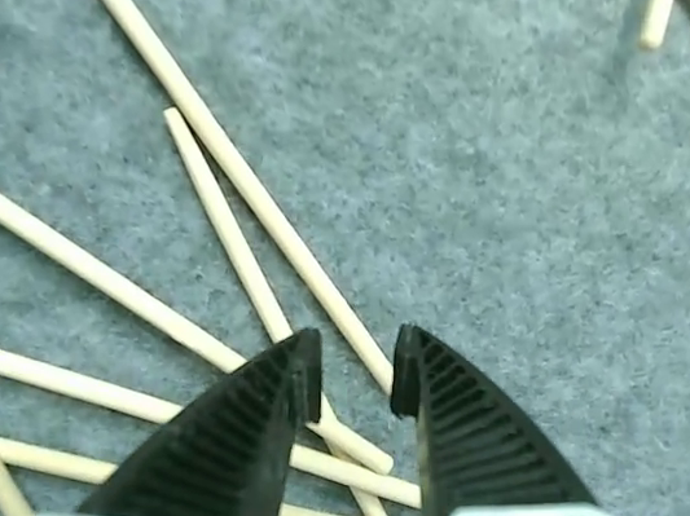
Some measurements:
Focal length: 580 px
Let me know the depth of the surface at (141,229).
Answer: 15.1 cm
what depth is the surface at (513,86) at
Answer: 15.4 cm
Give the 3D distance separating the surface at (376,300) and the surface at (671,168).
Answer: 9.1 cm
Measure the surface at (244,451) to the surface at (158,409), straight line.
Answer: 6.9 cm
